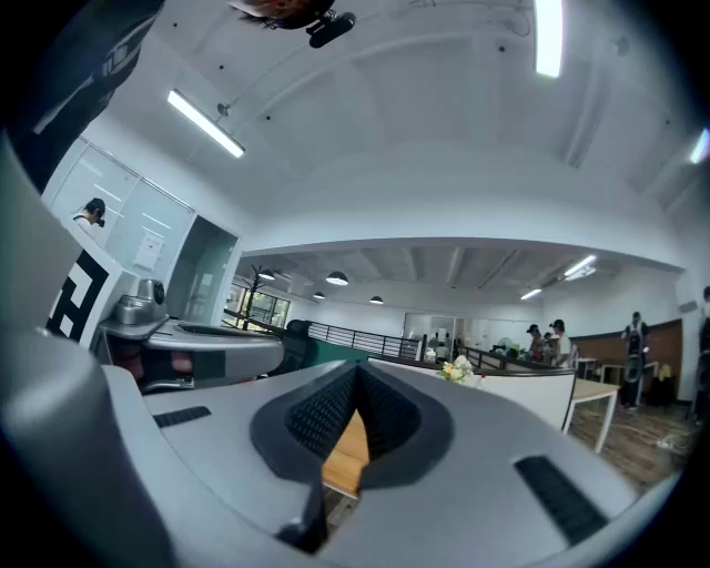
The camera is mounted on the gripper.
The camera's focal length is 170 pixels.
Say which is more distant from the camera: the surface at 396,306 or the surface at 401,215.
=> the surface at 396,306
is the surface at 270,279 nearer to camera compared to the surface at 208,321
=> nope
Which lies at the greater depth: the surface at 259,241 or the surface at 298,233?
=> the surface at 259,241
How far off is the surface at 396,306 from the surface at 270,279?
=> 4.42 metres
